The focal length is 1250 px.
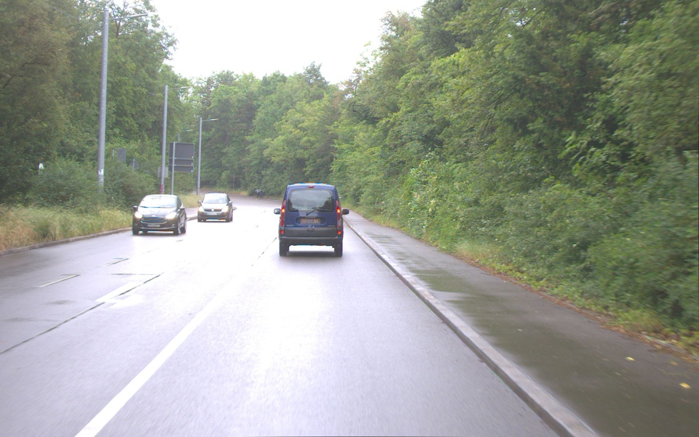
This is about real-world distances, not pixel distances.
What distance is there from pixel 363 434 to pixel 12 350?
5204 millimetres

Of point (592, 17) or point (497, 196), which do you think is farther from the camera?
point (497, 196)

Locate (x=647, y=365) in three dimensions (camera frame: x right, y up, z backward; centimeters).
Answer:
(273, -136, -1134)

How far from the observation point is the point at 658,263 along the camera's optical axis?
1378cm

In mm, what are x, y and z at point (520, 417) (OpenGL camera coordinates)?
(1235, -1438, -8881)

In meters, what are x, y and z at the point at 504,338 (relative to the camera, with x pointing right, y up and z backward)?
(1.62, -1.27, -12.89)

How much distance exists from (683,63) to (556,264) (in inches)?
190

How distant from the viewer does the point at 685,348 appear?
12.1 meters

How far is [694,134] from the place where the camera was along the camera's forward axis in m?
16.4

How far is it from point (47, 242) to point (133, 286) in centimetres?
1467

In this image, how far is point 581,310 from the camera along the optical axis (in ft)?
53.8

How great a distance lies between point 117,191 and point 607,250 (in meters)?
33.1

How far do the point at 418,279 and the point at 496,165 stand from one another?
12.3m

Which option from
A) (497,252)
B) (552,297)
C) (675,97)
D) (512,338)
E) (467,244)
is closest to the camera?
(512,338)

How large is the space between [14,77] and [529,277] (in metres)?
18.0

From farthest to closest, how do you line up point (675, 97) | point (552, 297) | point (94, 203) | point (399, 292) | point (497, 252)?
point (94, 203) > point (497, 252) > point (399, 292) > point (552, 297) > point (675, 97)

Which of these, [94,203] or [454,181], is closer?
[454,181]

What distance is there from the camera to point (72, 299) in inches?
694

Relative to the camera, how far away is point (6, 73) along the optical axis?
33127 millimetres

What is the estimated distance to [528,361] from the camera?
36.5 feet

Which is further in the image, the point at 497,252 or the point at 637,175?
the point at 497,252

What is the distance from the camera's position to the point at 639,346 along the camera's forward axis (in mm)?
12535

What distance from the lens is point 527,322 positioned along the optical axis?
48.3 ft
